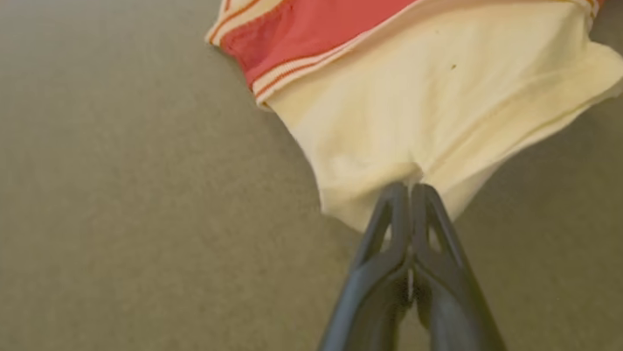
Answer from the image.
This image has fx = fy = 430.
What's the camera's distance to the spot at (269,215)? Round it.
Somewhere near 19 cm.
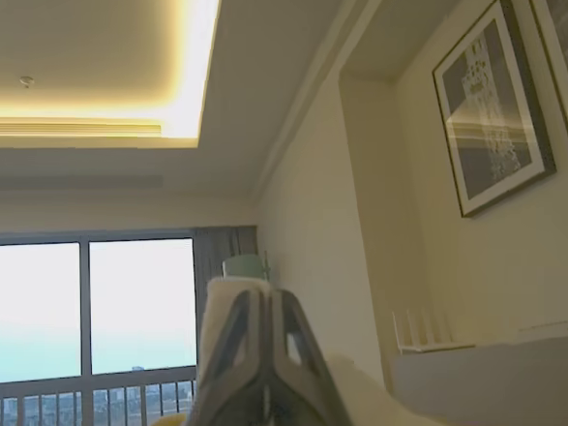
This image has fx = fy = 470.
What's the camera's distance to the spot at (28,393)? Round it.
Somewhere near 333 cm.
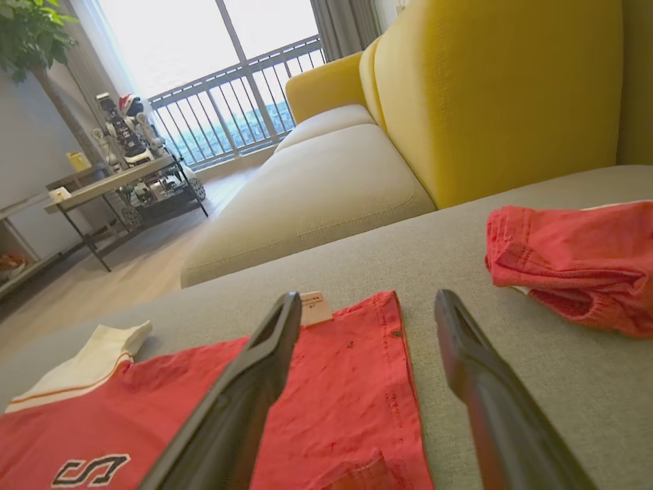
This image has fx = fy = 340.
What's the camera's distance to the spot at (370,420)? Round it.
Somewhere near 20 cm.
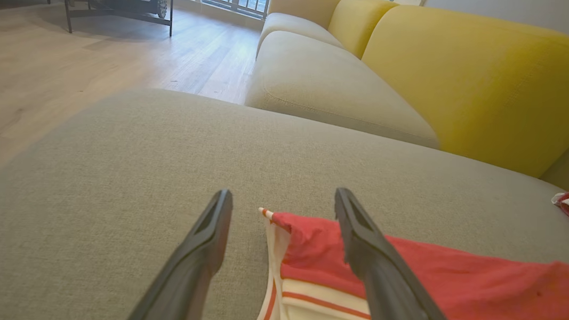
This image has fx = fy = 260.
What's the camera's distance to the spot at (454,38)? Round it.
Somewhere near 90 cm.
